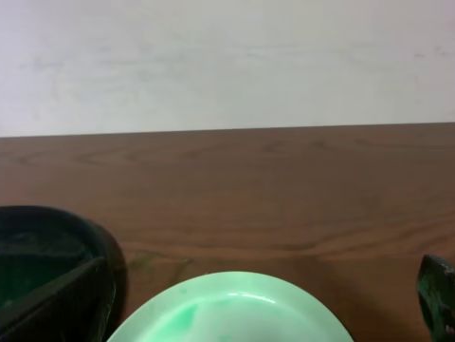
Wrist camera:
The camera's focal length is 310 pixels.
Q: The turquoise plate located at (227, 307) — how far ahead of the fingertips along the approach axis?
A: 0.117 m more.
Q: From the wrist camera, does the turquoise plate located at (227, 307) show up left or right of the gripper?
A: Left, as far as I can tell.
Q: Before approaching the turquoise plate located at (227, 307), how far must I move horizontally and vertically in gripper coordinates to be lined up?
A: It's 0.028 m to the left and 0.143 m down.
